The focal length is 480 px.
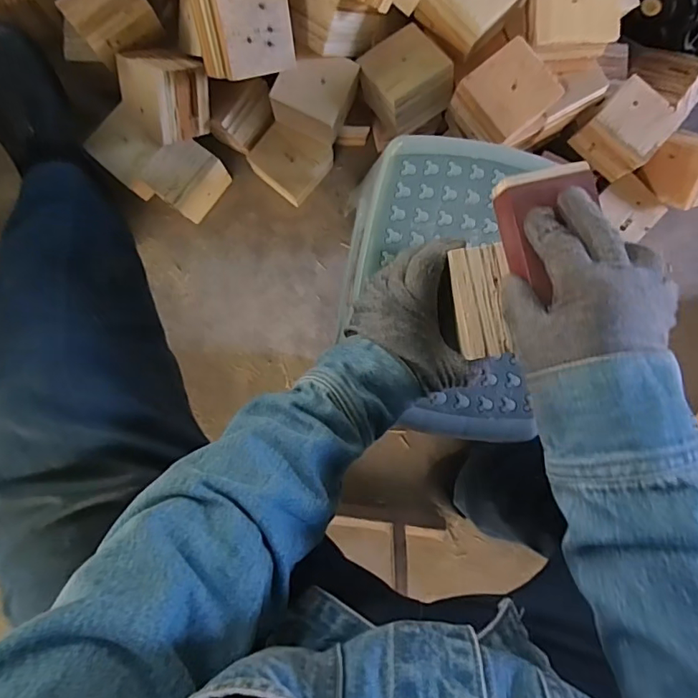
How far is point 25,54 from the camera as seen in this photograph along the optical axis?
63.7 cm

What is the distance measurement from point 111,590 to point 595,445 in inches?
11.17

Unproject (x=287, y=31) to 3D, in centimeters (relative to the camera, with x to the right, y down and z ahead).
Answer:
(-7.6, -39.5, 57.2)

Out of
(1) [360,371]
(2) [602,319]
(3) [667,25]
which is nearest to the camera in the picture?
(2) [602,319]

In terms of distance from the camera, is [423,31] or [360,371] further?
[423,31]

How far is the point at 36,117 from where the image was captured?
65.2cm

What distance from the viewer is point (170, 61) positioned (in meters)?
0.615

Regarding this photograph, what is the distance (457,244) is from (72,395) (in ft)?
1.103

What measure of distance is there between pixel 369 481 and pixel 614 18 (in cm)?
72.0

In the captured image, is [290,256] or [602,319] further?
[290,256]

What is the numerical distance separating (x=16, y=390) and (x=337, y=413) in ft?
0.798

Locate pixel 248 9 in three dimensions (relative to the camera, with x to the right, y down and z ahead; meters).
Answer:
(-0.119, -0.400, 0.539)

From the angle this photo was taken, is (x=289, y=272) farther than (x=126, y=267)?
Yes

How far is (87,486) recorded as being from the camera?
358mm

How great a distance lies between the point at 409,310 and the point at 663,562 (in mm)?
234

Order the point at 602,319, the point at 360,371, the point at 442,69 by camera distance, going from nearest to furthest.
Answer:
the point at 602,319, the point at 360,371, the point at 442,69

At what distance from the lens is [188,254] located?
2.606 feet

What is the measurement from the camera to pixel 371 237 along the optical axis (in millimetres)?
493

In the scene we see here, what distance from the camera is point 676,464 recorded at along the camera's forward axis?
29.2 cm

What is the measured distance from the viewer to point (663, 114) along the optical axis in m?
0.638

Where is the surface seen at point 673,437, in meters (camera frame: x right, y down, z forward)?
(0.195, 0.052, 0.296)

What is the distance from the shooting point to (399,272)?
0.422 meters

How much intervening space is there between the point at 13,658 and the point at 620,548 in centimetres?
32.4
